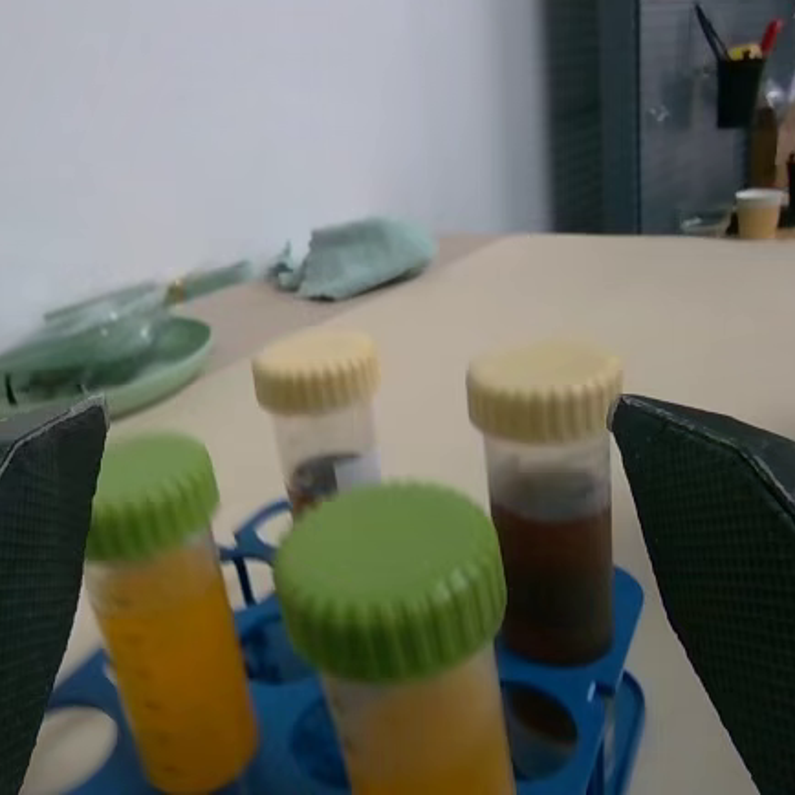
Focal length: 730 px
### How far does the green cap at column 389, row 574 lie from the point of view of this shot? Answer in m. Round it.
approx. 0.10 m

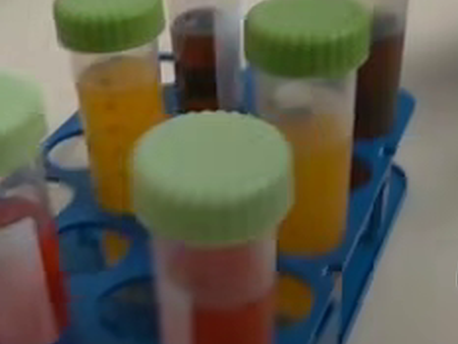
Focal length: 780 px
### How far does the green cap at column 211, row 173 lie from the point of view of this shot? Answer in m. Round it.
approx. 0.16 m

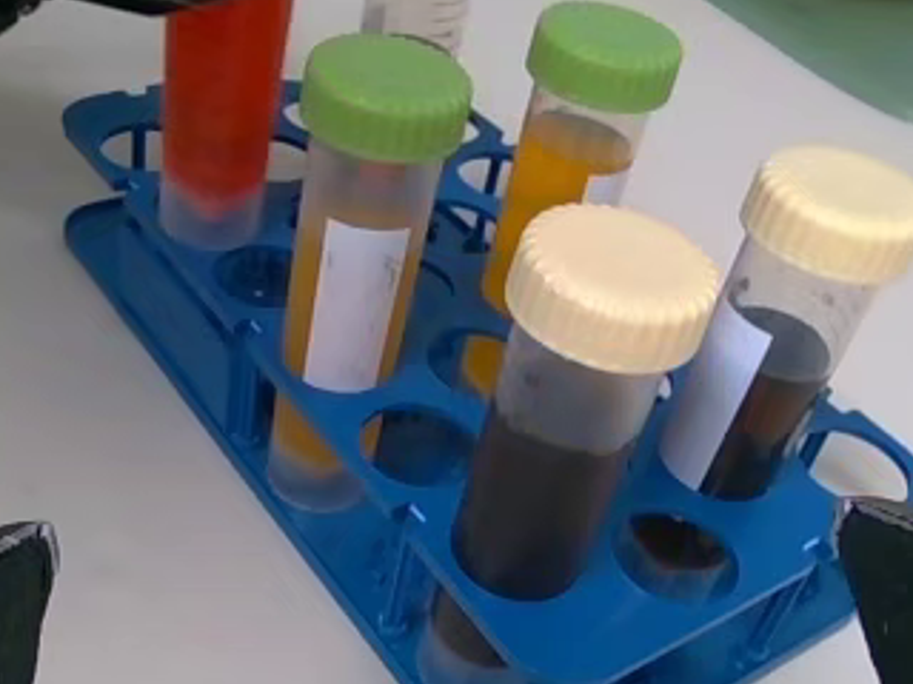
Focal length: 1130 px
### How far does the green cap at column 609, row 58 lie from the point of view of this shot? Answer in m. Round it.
approx. 0.25 m

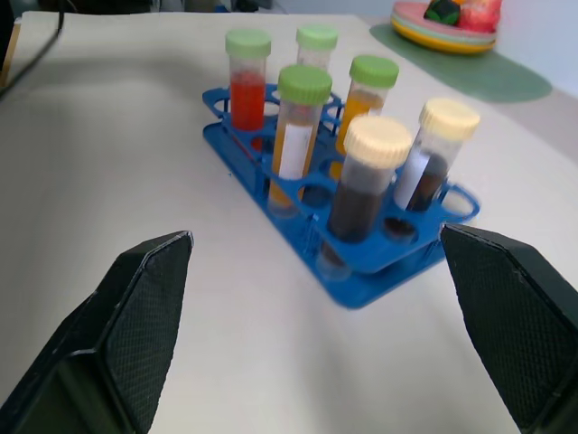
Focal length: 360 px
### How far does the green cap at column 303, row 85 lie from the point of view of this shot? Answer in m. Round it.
approx. 0.21 m

